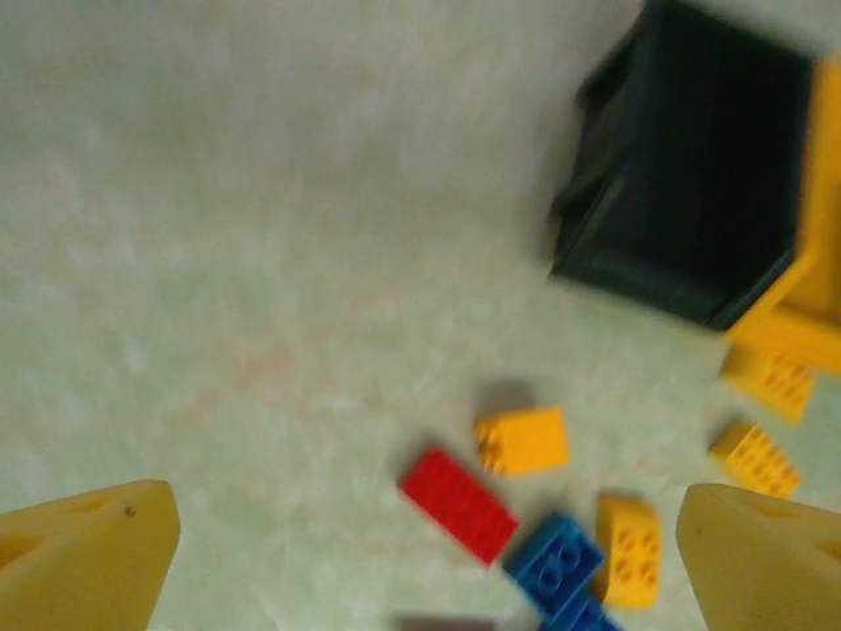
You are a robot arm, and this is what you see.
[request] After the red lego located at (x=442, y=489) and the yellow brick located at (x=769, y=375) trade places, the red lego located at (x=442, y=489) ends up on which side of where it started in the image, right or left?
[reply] Right
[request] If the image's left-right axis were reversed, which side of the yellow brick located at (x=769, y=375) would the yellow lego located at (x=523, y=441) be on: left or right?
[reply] Right
